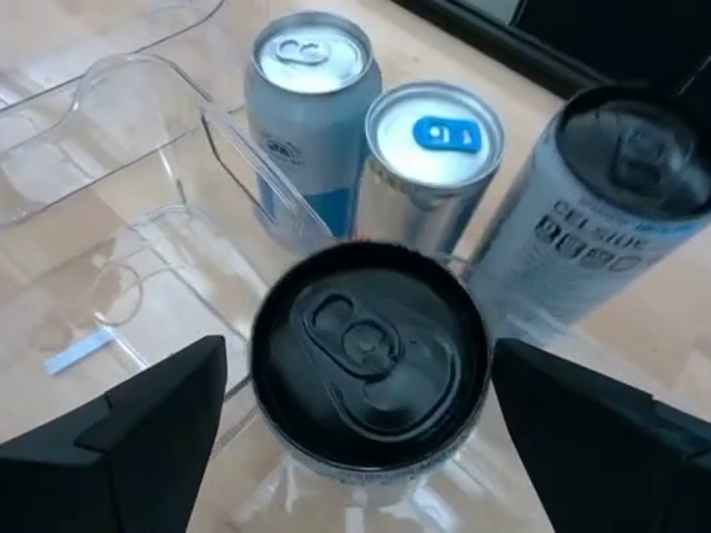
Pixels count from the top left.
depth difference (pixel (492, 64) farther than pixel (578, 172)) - 250 mm
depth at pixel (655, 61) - 1450 mm
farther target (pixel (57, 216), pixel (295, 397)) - pixel (57, 216)
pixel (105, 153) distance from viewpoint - 328 mm
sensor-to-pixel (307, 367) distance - 112 mm
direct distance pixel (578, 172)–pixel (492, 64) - 287 mm
